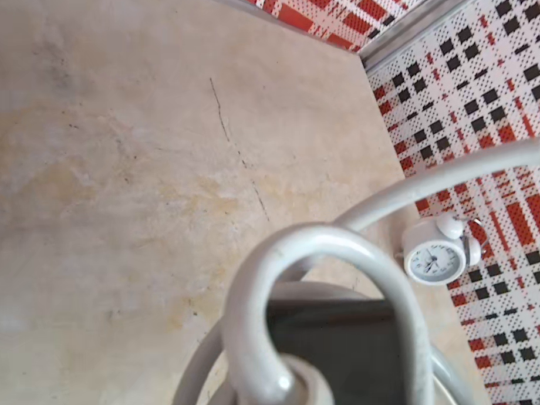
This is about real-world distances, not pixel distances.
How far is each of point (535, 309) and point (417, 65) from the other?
1.473 ft

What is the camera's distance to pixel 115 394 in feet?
0.849

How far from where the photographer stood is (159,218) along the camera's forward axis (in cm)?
32.3

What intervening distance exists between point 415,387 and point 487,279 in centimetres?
67.2

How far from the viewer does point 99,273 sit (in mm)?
280

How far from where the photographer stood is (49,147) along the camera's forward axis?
0.291m

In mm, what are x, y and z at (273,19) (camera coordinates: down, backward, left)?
(-237, -561, -10)

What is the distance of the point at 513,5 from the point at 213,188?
1.844ft

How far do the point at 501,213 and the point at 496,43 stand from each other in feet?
0.869

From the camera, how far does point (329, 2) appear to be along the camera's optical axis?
0.605 metres

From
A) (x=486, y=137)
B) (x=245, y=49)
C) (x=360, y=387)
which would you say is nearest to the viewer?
(x=360, y=387)

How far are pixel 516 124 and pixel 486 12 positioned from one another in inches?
7.15

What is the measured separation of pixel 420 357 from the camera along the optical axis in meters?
0.077

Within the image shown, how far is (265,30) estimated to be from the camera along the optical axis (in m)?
0.516

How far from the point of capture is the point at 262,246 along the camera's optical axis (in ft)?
0.263

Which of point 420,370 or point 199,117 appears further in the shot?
point 199,117

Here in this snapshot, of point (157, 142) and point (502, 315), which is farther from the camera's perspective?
point (502, 315)

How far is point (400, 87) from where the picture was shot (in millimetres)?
726

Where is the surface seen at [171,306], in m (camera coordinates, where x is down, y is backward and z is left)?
(0.071, -0.303, 0.068)

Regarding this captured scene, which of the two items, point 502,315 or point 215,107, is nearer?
point 215,107

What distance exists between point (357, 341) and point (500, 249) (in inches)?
26.02

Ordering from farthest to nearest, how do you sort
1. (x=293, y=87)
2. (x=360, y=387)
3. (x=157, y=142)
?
(x=293, y=87) → (x=157, y=142) → (x=360, y=387)

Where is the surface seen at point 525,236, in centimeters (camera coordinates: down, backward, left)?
(5.2, -59.1, -42.1)
